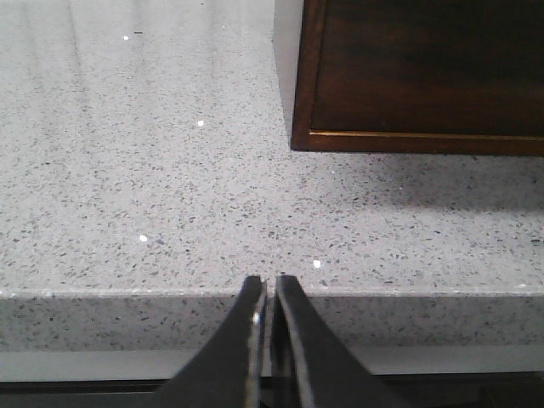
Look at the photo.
Q1. Does pixel 201,99 or pixel 389,67 sit farther from the camera?
A1. pixel 201,99

Q2. i need the depth for pixel 197,265
In centimeters, please.
A2. around 19.6 centimetres

Q3. Which one is farther, camera-wise: pixel 531,165 or pixel 416,42?
A3. pixel 531,165

Q4. How far off is pixel 127,42 from whoever took this picture? In centimeters, please.
A4. around 46.7 centimetres

